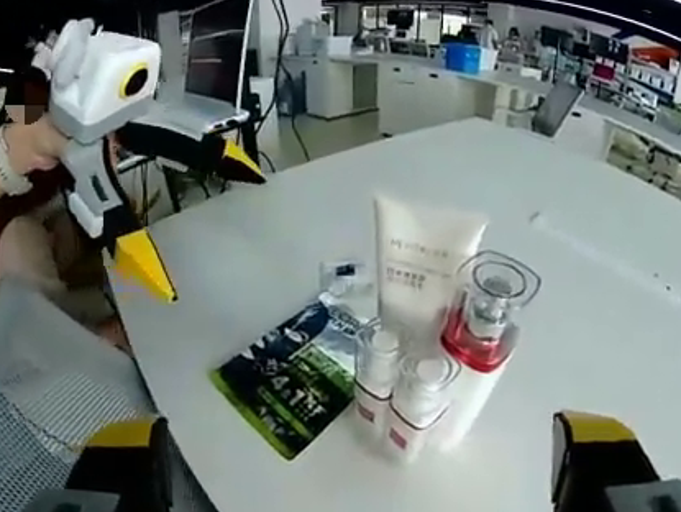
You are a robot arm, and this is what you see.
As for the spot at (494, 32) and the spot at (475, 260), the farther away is the spot at (494, 32).
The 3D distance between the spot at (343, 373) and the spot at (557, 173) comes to 70.2 centimeters.
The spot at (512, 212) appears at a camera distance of 52.7 centimeters.
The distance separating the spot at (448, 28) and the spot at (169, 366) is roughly 611.2 centimeters.
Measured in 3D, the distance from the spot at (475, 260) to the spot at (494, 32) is 606.6 centimeters.
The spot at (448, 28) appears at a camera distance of 461.8 centimeters.
